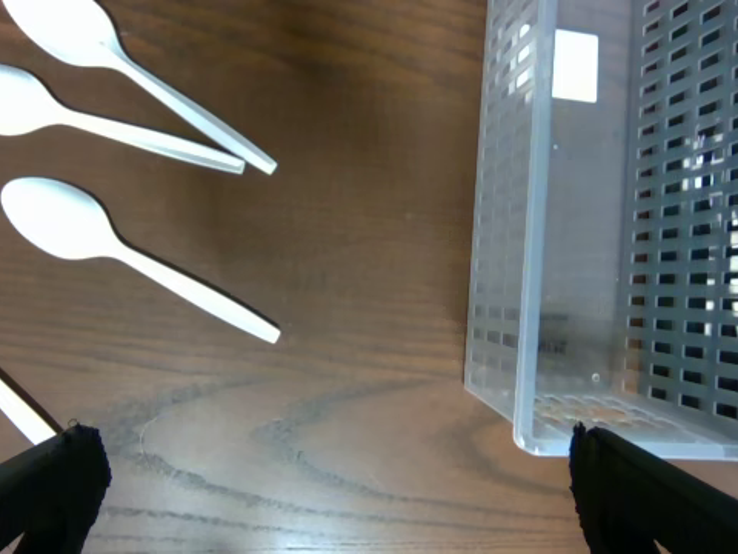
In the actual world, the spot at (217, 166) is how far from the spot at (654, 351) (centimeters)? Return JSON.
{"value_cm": 27.8}
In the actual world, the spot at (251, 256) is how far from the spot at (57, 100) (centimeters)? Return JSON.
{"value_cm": 13.5}
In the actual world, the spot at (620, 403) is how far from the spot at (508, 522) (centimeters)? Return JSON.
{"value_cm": 10.1}
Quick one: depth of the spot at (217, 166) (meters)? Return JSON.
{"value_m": 0.279}
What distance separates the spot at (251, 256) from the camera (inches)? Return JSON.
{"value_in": 11.1}
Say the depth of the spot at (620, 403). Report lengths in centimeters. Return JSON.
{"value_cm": 31.5}
